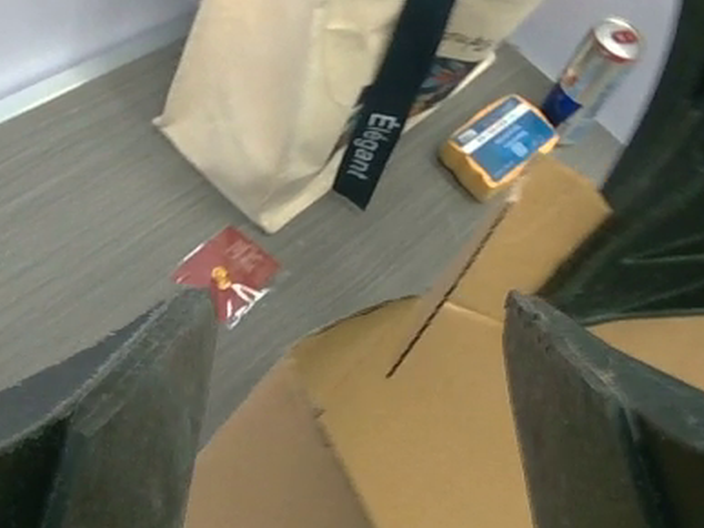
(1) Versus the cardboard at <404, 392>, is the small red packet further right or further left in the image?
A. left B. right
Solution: A
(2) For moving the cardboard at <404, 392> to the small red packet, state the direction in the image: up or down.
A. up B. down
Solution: A
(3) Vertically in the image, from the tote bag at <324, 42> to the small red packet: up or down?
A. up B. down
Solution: B
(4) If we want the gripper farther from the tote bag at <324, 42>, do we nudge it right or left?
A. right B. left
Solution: A
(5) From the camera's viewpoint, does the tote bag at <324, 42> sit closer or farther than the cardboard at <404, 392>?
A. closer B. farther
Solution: B
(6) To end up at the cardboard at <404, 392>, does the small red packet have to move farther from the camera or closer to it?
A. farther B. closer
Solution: B
